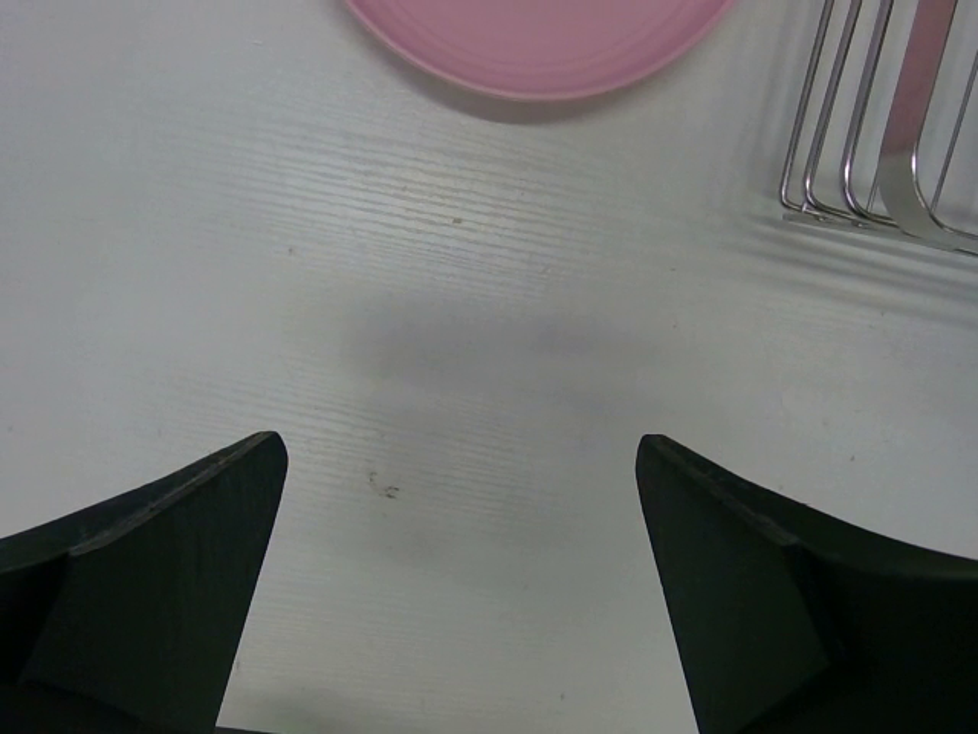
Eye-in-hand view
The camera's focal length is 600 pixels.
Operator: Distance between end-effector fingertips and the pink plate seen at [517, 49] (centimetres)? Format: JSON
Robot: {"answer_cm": 19.1}
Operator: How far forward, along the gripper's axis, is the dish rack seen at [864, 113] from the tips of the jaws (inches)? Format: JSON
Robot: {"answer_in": 7.2}
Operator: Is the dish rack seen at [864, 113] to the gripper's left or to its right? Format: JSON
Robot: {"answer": "right"}
